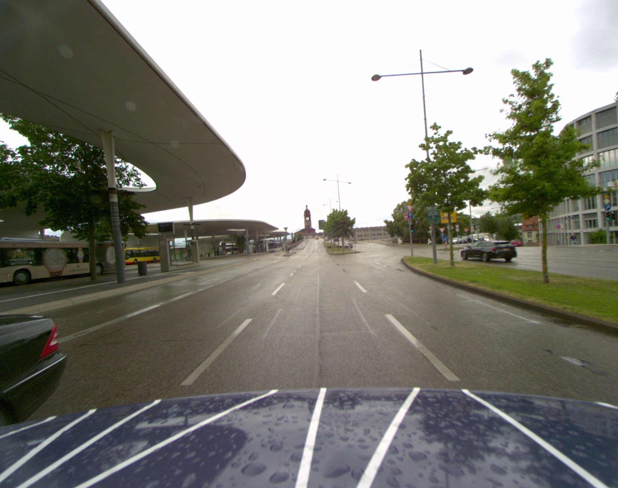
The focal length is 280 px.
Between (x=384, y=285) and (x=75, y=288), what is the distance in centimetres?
1468

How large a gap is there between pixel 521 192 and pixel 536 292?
291cm

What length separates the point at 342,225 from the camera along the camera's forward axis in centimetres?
4358

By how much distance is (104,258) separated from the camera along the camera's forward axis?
25199 mm

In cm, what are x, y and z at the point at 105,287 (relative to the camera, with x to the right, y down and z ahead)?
(-909, 199, 1293)

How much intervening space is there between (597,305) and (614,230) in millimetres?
63335

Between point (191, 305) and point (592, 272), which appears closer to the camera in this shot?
point (191, 305)

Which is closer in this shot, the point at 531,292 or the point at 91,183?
the point at 531,292

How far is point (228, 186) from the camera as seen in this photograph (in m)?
26.5

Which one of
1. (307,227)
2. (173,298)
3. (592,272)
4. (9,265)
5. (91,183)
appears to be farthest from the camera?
(307,227)

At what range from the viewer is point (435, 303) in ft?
24.3

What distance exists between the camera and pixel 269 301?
8707mm

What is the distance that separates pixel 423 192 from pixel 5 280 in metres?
25.3

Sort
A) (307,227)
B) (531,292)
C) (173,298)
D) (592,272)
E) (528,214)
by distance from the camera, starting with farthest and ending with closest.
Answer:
(307,227) > (592,272) > (173,298) > (528,214) > (531,292)

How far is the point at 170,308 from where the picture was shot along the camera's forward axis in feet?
27.5

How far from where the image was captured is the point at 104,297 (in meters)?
10.3

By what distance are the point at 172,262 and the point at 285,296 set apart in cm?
1636

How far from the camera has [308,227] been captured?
71747mm

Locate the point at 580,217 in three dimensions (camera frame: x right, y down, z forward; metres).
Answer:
(54.75, -5.30, 52.51)

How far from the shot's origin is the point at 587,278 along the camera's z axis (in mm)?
10335

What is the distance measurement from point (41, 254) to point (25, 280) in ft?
14.3

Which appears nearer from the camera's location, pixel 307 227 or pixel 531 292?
pixel 531 292

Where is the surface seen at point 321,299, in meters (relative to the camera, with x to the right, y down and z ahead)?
(0.43, 1.78, 8.73)
